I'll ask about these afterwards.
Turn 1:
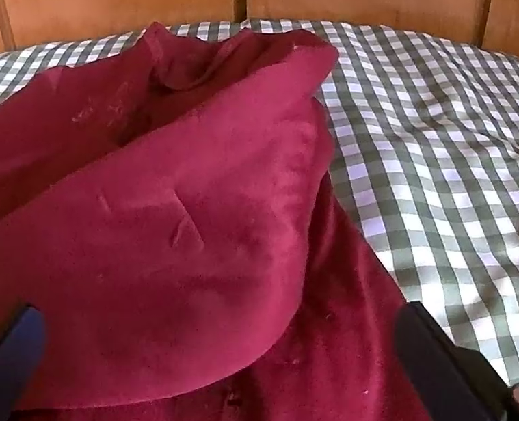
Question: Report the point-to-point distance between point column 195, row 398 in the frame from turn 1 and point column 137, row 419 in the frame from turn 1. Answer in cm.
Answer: 2.6

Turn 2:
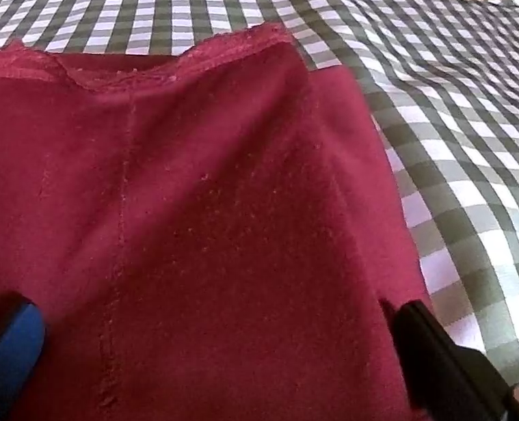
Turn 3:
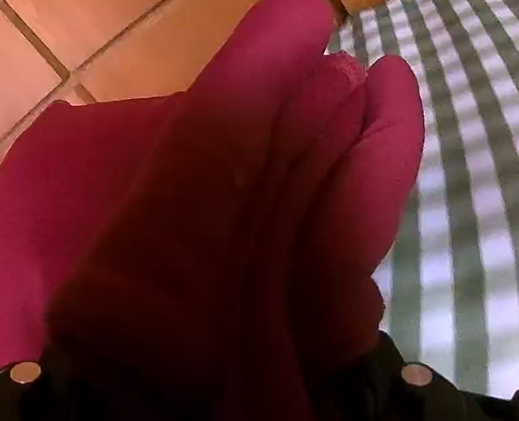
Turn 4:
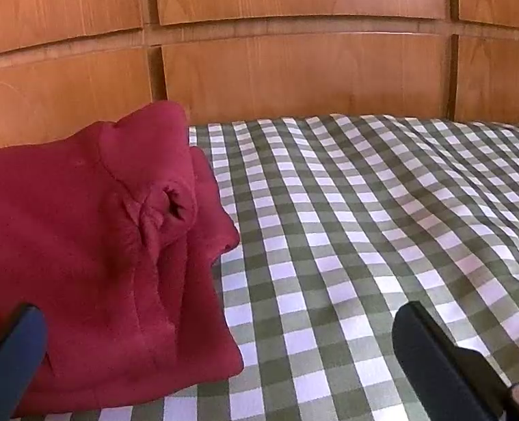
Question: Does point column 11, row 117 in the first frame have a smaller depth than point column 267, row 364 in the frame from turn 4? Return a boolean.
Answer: false

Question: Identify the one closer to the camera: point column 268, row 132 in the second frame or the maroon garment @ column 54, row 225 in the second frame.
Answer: maroon garment @ column 54, row 225 in the second frame

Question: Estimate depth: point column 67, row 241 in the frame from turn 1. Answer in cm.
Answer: 16.8

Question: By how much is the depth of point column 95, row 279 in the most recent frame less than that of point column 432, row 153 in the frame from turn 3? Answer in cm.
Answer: 5.3

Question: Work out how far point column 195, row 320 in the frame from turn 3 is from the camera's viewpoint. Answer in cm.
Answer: 9.2

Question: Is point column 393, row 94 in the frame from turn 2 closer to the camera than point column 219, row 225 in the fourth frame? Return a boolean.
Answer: true

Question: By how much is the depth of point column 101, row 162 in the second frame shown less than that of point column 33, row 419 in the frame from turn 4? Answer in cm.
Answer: 2.3

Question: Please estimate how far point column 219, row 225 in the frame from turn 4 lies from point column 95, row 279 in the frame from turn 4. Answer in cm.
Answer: 8.9

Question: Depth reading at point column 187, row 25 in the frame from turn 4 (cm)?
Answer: 44.4

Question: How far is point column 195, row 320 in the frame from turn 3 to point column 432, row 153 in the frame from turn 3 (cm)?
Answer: 18.4

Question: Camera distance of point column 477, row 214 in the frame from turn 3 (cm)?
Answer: 18.0

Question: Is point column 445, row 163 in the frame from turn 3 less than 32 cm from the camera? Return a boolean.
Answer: true

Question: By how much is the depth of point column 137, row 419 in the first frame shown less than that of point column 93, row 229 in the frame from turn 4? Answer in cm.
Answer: 5.0

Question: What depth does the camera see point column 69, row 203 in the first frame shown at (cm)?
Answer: 16.9

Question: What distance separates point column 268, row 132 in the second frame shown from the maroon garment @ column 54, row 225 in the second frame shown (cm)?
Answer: 7.5

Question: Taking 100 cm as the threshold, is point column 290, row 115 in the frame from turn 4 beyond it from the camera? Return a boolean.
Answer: false

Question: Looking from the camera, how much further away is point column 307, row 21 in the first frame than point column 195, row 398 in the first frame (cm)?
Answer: 36.3

